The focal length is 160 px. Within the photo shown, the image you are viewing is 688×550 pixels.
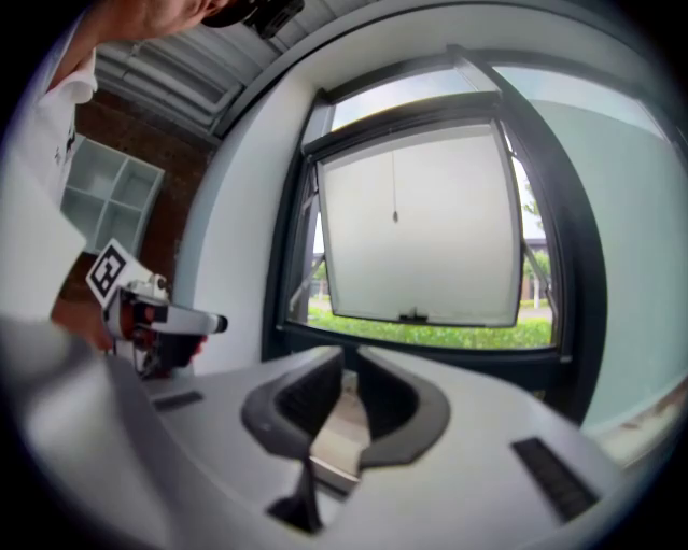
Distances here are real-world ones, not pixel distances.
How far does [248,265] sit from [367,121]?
699 mm

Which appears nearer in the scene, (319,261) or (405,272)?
(405,272)

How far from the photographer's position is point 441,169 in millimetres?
482

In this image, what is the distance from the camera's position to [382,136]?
0.509 meters

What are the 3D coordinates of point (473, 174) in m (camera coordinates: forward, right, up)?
(0.431, 0.468, 0.361)

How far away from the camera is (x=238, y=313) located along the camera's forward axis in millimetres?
481

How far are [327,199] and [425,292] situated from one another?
622 millimetres

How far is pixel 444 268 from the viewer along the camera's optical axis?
55.3 cm

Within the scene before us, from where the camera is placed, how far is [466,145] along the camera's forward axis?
1.344 ft

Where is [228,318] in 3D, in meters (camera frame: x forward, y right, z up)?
(0.450, -0.368, -0.140)

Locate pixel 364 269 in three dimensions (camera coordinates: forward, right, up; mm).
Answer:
(727, 93, 24)

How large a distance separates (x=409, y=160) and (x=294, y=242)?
561 millimetres

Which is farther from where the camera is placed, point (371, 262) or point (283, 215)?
point (371, 262)

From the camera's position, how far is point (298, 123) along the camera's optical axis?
676mm

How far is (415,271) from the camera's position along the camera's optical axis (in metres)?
0.613

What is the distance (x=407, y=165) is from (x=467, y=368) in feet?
2.280

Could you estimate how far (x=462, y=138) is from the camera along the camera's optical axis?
0.408 meters

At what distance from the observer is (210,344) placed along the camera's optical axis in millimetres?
388

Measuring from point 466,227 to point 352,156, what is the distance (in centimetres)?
57.6

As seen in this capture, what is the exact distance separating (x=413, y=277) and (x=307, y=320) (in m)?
0.540

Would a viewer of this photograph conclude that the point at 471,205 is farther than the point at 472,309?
No

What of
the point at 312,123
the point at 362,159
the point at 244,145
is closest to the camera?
the point at 244,145

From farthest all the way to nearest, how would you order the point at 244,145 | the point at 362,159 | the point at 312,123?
the point at 312,123
the point at 362,159
the point at 244,145
